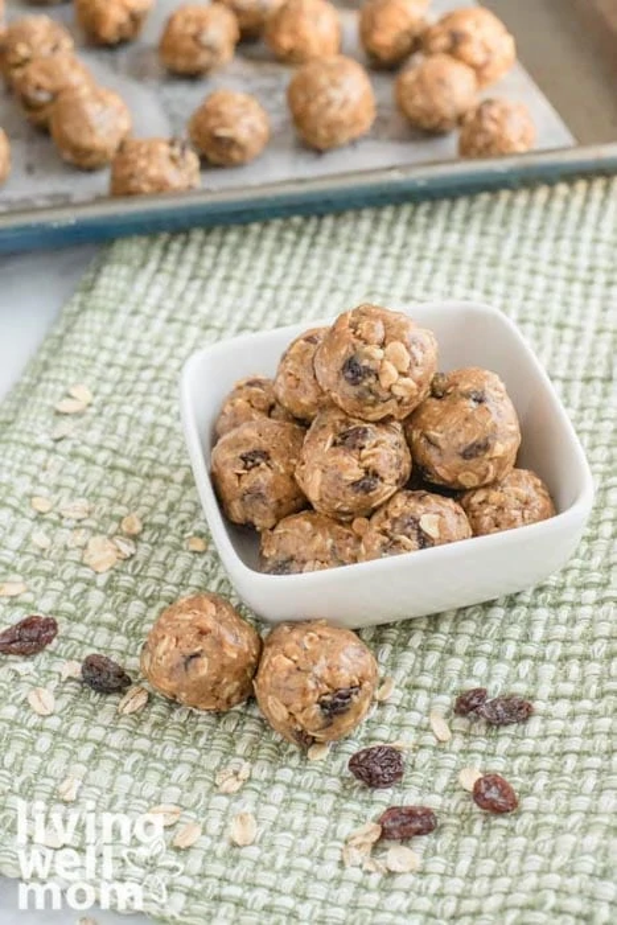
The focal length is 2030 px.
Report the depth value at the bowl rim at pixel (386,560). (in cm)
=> 51.3 centimetres.
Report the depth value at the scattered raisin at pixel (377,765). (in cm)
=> 51.4 centimetres.
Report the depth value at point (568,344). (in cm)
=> 63.1 centimetres.
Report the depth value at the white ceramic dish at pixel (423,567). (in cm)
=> 51.7 centimetres.
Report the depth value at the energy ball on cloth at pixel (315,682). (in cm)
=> 50.4 centimetres.
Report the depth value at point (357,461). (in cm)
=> 51.6 centimetres.
